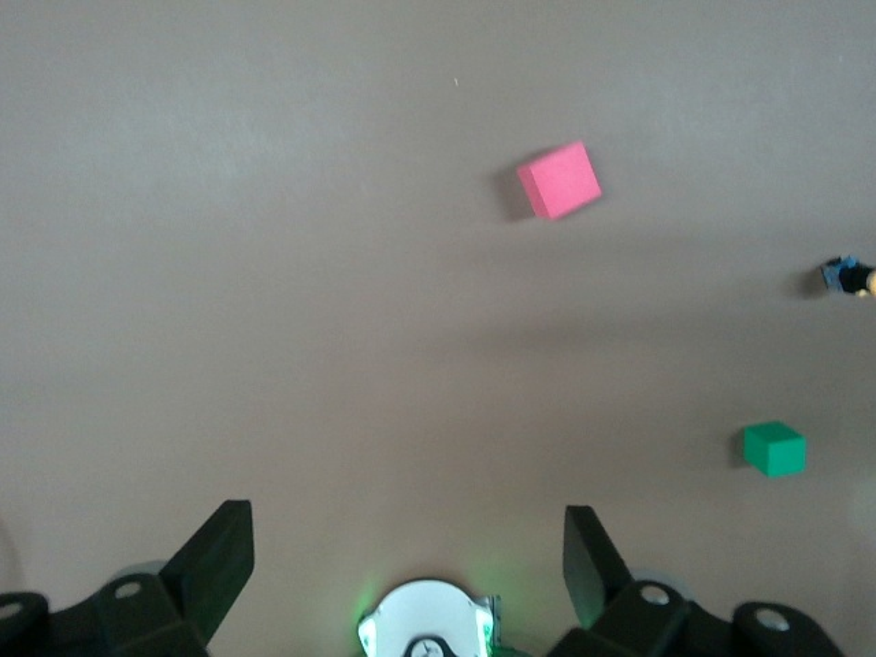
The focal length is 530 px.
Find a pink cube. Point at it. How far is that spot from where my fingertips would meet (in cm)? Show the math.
Where the fingertips would meet: pixel (409, 535), depth ≈ 16.4 cm
Pink cube: pixel (561, 184), depth ≈ 54.5 cm
Ahead = object depth - fingertip depth = 54.5 - 16.4 = 38.1 cm
Right of the fingertips ≈ 13.3 cm
Down from the fingertips ≈ -21.7 cm
Straight-line distance = √(ahead² + right² + down²) = √(38.1² + 13.3² + (-21.7)²) = 45.8 cm
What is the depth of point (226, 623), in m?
0.728
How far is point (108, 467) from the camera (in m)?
0.652
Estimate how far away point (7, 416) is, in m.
0.625
